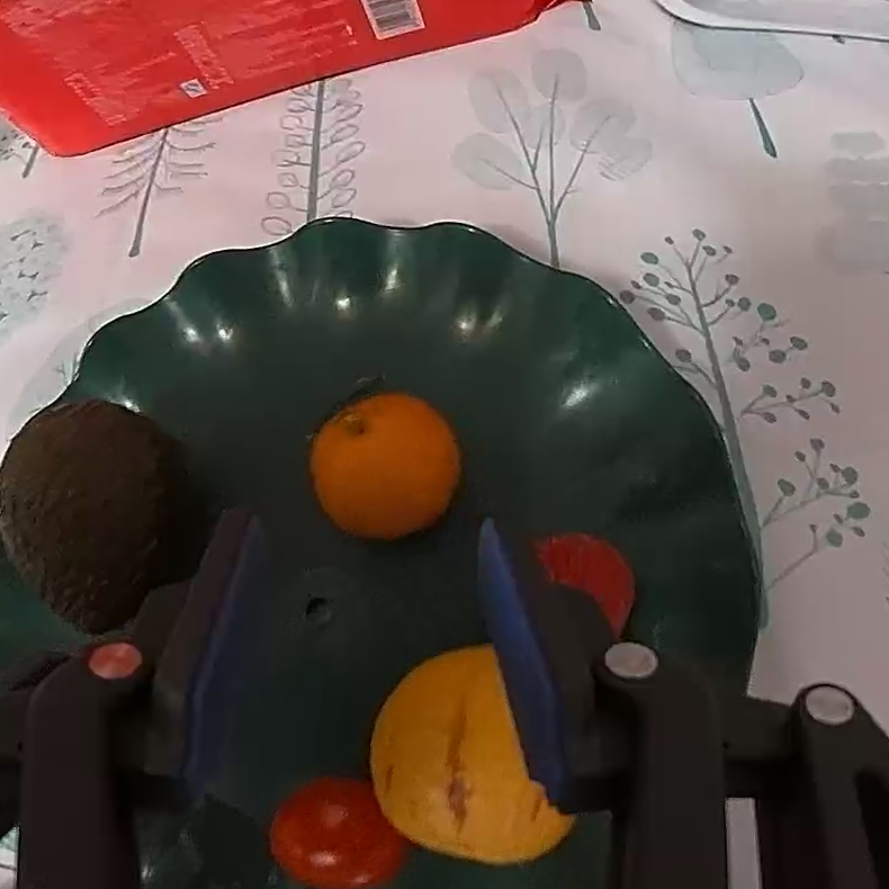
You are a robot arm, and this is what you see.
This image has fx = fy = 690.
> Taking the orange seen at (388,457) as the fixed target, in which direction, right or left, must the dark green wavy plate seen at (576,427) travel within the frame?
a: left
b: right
a: left
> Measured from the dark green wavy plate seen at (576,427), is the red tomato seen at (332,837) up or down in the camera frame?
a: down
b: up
a: down
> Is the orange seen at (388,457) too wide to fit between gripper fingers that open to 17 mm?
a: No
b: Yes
b: Yes
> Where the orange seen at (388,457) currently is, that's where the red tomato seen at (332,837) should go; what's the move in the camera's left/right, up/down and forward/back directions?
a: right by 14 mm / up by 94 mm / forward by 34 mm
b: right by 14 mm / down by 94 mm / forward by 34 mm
a: right by 14 mm / up by 94 mm / forward by 34 mm
